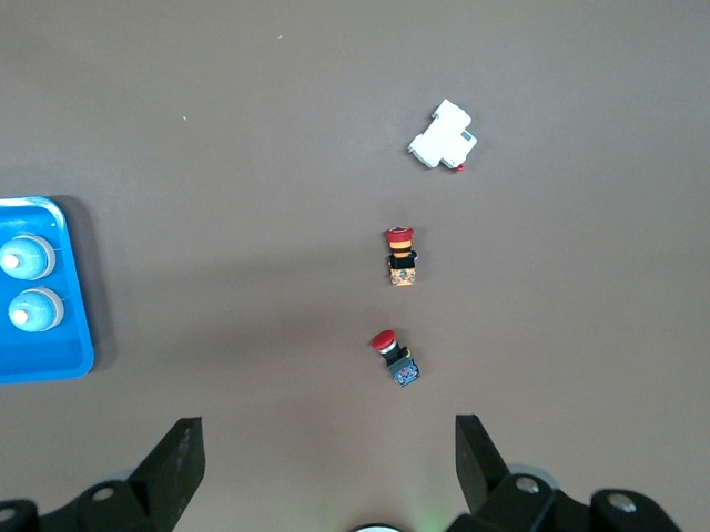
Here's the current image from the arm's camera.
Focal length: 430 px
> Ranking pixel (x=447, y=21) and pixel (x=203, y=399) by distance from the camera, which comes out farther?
pixel (x=203, y=399)
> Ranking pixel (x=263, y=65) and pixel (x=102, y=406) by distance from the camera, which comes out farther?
pixel (x=102, y=406)
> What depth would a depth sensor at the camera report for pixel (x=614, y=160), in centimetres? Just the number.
57.9
